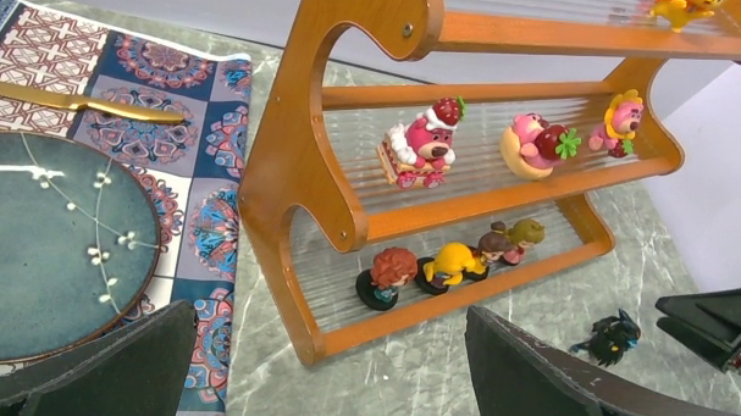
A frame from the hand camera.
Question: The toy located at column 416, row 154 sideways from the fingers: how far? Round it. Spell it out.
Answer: right by five centimetres

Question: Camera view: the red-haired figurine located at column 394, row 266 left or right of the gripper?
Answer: right

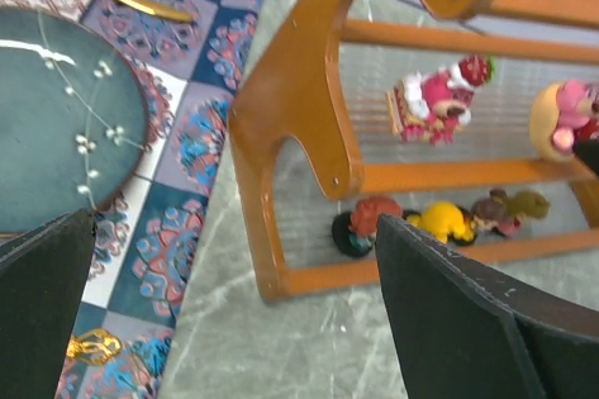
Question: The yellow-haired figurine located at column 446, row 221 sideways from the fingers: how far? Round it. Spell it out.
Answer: right by eighteen centimetres

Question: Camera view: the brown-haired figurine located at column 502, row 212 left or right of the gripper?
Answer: right

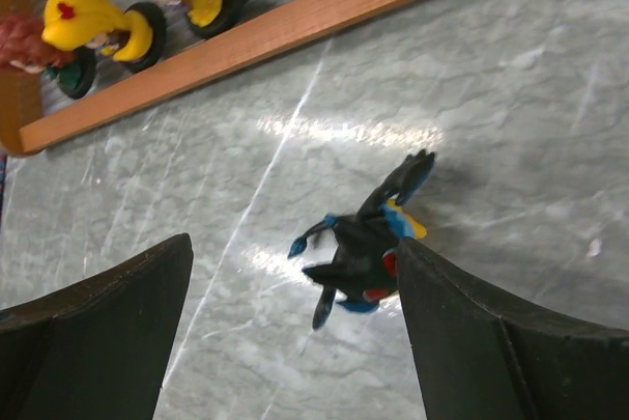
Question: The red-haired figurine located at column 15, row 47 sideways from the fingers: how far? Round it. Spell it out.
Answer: left by eighteen centimetres

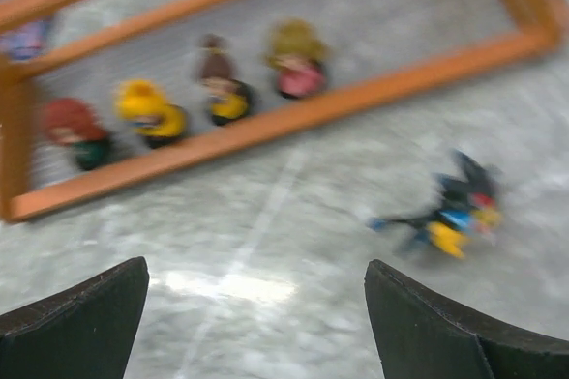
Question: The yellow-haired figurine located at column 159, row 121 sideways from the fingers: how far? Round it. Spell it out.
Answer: left by eight centimetres

